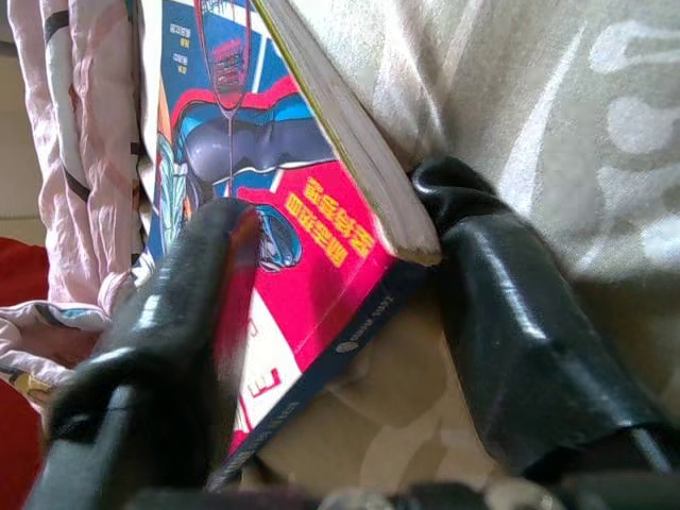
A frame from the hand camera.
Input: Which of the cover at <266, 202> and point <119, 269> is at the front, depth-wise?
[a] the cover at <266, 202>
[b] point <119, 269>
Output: [a] the cover at <266, 202>
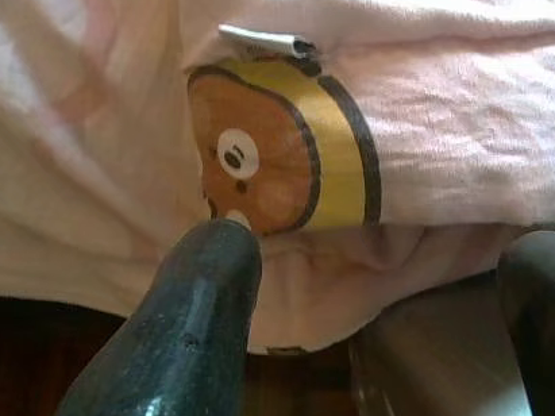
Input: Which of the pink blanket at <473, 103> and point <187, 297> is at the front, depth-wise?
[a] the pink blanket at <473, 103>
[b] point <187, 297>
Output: [b] point <187, 297>
